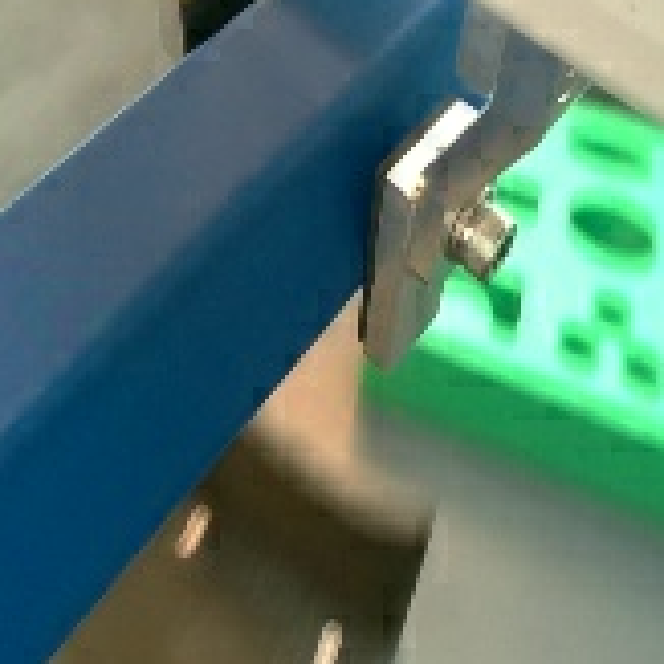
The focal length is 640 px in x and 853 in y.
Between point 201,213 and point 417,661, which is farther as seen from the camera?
point 417,661

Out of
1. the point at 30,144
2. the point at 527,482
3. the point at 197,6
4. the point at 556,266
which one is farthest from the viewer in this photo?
the point at 30,144

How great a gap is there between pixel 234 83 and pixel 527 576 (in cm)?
26.1

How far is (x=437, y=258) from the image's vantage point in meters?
0.13

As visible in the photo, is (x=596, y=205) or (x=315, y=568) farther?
(x=596, y=205)

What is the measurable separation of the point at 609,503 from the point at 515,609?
7.5 centimetres

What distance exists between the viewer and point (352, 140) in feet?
0.39

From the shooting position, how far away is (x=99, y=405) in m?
0.09

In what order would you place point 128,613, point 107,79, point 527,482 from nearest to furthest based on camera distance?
point 128,613 < point 527,482 < point 107,79

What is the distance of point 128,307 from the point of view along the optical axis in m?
0.09

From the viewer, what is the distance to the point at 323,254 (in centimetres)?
12.5

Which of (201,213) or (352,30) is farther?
(352,30)

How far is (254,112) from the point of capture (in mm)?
113

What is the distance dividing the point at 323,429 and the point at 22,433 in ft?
0.90

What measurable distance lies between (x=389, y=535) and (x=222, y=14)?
0.16m

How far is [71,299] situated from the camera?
0.303 feet

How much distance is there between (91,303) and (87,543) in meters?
0.03

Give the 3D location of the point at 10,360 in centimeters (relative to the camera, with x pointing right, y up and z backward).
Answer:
(-4.6, -0.3, -8.7)

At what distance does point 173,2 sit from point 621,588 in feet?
0.95

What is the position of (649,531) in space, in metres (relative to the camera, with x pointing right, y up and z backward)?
(0.162, -0.077, -0.339)

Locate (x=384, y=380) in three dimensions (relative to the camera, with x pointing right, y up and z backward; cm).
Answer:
(2.8, -2.0, -35.5)

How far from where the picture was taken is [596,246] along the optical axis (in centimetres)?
43.4

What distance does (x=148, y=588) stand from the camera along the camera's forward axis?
28.1cm
